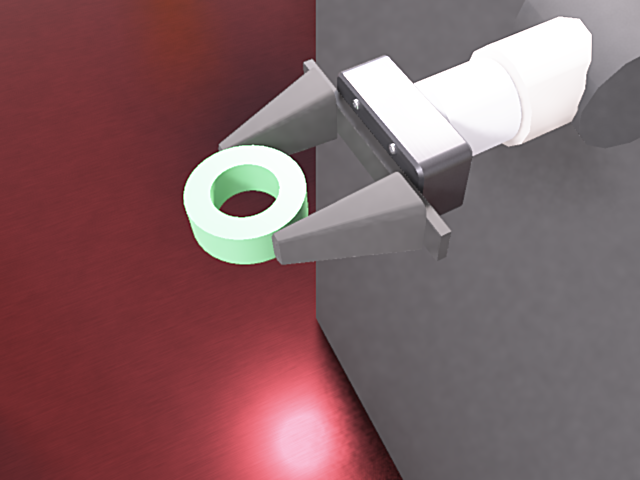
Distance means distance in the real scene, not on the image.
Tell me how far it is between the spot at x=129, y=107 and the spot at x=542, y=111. roughly 176.6 cm
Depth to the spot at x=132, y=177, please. roughly 178.7 cm
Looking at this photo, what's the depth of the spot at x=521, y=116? roughly 33.8 cm
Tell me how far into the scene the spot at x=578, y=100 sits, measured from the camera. roughly 34.0 cm
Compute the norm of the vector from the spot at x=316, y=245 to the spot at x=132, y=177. roughly 157.8 cm
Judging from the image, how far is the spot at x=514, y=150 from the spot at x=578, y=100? roughly 24.3 cm
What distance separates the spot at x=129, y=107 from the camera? roughly 194.1 cm
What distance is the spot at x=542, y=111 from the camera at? roughly 33.2 cm
